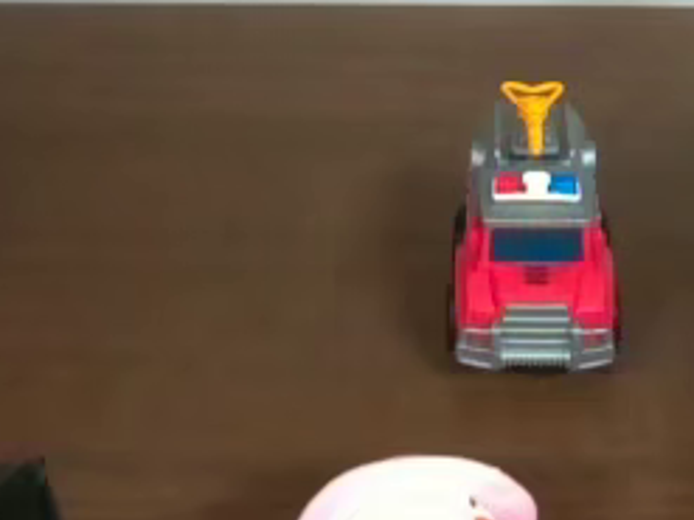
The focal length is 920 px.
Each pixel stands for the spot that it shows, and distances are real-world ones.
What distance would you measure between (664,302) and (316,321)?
0.467 ft

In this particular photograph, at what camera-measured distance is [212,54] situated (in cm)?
58.0

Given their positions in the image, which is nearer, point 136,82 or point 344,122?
point 344,122

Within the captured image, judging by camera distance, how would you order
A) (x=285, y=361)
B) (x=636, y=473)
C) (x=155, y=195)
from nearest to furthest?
(x=636, y=473) → (x=285, y=361) → (x=155, y=195)

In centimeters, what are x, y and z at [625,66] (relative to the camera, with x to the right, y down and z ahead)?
(16.7, -11.6, 52.4)

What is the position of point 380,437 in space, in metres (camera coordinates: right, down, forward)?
(0.013, 0.061, 0.327)

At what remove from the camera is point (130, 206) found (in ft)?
1.50

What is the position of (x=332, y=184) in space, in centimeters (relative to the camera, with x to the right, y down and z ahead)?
(-0.5, -3.8, 45.5)

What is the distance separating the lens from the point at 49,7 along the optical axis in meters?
0.66

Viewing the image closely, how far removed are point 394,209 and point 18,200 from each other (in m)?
0.18

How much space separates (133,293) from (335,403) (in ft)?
0.37

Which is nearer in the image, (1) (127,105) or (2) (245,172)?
(2) (245,172)

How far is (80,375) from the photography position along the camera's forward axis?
14.57 inches

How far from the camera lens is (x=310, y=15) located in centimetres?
61.6

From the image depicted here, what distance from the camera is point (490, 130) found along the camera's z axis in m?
0.35

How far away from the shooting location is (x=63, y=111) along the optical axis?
1.767 ft

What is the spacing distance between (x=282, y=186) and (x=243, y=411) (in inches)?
5.68

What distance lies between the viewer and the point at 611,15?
57.9 cm

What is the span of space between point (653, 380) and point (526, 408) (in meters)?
0.05

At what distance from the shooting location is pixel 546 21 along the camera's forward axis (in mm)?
583

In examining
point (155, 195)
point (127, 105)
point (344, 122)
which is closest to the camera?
point (155, 195)

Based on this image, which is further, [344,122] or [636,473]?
[344,122]

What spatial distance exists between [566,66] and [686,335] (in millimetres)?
236
